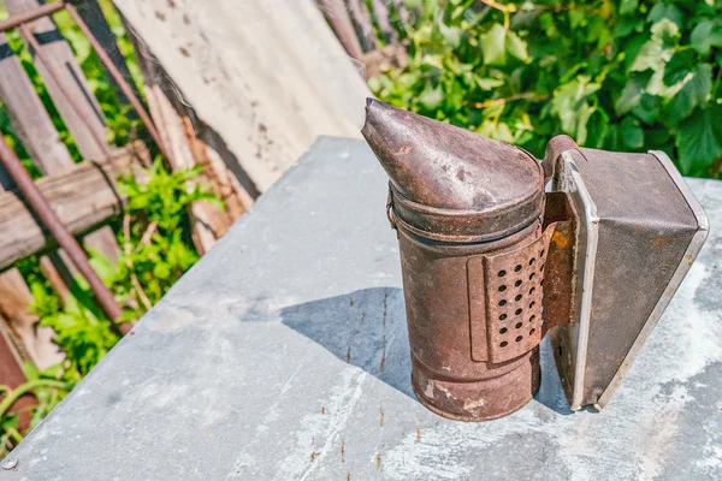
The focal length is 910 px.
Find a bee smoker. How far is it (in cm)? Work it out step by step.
Location: (526, 260)
Opposite edges: (389, 219), (668, 301)
Size in pixels = √((668 - 389)² + (301 - 219)²) = 291 px
True size ≈ 20.5 cm
Depth = focal length × true size / size in pixels = 910 × 20.5 / 291 = 64.1 cm
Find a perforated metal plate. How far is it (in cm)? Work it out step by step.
Location: (513, 297)
Opposite edges: (503, 361), (522, 243)
Size in pixels = √((522 - 503)² + (361 - 243)²) = 120 px
True size ≈ 8.5 cm
Depth = focal length × true size / size in pixels = 910 × 8.5 / 120 = 64.5 cm
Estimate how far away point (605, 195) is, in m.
0.63
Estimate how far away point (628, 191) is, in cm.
63.8
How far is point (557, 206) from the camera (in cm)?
66.2
